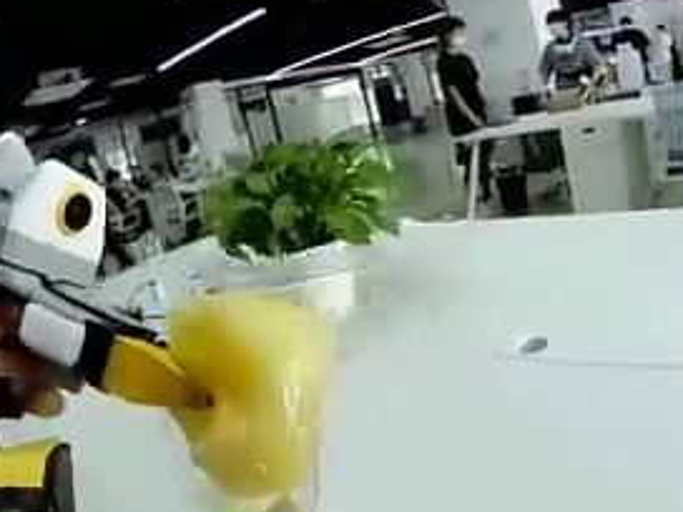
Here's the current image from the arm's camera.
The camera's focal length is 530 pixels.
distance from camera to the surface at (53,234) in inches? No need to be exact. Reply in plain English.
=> Estimated at 10 inches.
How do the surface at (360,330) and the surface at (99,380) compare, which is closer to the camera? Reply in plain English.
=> The surface at (99,380) is closest.
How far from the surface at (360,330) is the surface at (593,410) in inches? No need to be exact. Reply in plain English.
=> ~18 inches
